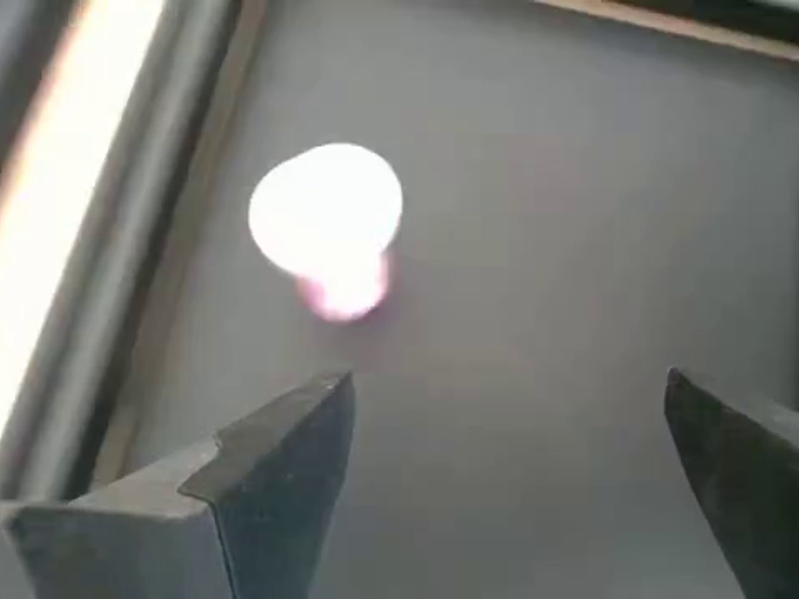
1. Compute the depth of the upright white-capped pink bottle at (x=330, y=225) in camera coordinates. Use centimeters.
11.1 cm.
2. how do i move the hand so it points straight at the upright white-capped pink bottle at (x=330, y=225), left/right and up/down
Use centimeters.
3.7 cm left and 3.3 cm up.
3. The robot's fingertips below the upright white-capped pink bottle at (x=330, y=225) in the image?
Yes.
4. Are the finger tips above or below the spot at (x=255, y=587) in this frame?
Above.
